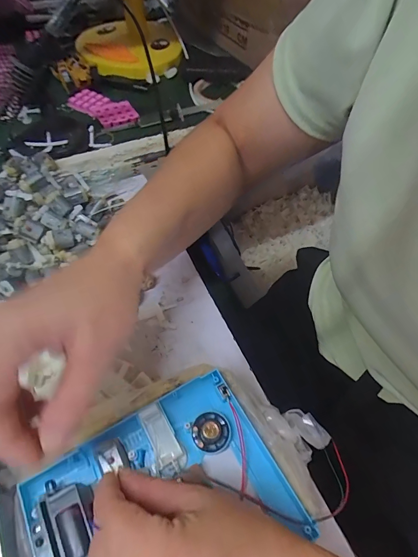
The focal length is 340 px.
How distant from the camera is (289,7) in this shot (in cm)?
54.8

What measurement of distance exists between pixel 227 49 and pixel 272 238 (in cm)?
54.2

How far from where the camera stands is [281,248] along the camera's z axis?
105.5cm

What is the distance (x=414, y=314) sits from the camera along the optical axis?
227 millimetres

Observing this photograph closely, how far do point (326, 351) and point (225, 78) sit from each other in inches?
18.84

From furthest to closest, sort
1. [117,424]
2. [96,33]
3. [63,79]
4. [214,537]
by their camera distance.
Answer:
1. [96,33]
2. [63,79]
3. [117,424]
4. [214,537]

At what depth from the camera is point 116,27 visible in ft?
2.272

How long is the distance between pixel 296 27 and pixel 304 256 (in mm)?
342

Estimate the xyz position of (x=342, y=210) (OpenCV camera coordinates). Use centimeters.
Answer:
(10.8, -5.5, 27.3)

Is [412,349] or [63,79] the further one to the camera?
[63,79]

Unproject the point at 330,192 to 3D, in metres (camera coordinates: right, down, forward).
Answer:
(0.398, -0.283, 1.112)

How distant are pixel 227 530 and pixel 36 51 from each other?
0.716 meters

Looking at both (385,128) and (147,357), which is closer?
(385,128)

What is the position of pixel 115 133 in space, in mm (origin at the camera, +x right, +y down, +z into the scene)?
(-139, -216, 505)

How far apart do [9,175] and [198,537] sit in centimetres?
43.9

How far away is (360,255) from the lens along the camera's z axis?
25.7 cm

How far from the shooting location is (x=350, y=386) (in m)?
0.361

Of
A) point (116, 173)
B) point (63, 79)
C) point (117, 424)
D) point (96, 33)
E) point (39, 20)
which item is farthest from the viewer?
point (39, 20)

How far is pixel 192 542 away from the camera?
159 mm

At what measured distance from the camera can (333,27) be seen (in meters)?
0.221

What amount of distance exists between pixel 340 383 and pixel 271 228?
0.769 metres

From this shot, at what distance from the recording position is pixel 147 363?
1.073 feet

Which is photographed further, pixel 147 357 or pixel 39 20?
pixel 39 20
